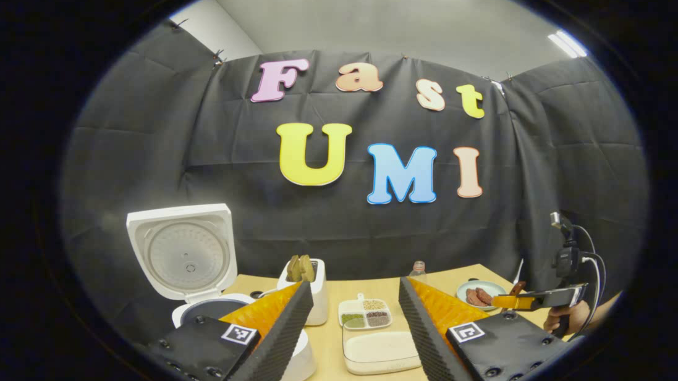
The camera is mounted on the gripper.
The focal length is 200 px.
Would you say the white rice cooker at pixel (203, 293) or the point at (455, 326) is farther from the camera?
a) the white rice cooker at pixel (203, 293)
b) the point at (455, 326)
a
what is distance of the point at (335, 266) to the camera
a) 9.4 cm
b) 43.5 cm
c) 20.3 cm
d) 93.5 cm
d
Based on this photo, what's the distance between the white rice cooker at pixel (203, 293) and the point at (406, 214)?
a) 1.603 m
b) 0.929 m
b
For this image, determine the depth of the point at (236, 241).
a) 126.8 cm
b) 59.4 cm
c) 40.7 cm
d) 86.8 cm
d
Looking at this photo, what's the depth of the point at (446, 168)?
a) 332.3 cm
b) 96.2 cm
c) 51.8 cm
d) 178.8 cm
b
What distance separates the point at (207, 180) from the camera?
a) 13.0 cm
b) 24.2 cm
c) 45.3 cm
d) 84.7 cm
d
